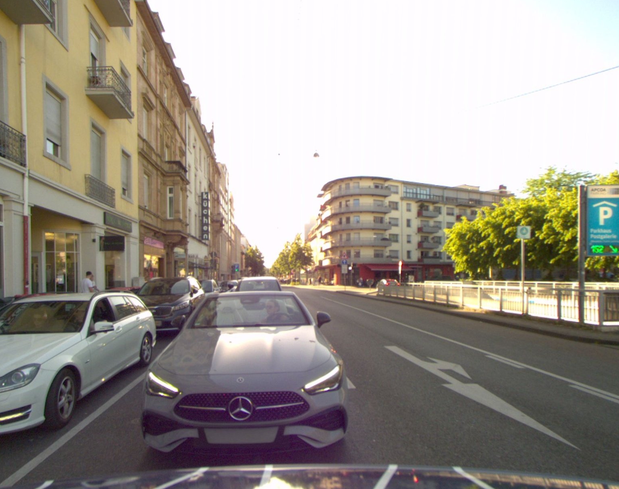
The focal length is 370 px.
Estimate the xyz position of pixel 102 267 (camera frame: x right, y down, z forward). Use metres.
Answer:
(-8.48, 0.91, 14.08)

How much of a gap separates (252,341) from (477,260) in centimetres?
3348

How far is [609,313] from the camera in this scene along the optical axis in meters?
10.2

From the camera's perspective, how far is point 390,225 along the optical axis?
63865mm

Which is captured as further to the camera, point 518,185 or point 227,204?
point 227,204

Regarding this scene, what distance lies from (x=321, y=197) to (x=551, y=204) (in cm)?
5191

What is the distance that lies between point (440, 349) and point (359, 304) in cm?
1359

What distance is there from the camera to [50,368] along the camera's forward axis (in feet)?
11.5

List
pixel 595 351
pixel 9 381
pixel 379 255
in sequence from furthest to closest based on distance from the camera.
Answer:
1. pixel 379 255
2. pixel 595 351
3. pixel 9 381

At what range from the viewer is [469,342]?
956 centimetres

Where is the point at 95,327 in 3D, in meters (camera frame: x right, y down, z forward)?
(-3.29, 1.27, 5.19)

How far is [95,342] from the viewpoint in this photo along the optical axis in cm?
435

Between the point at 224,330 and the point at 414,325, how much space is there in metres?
8.90

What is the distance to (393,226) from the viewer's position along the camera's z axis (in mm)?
65841

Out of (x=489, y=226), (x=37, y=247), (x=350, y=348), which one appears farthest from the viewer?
(x=489, y=226)

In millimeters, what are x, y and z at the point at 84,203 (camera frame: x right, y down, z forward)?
(-8201, -1491, 12651)

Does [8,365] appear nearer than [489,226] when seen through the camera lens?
Yes

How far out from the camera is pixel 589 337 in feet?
33.1

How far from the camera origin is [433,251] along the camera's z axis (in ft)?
231

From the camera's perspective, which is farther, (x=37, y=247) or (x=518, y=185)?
(x=518, y=185)

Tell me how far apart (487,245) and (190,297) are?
28003mm

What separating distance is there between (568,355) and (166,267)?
2077 centimetres

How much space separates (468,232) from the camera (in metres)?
35.6
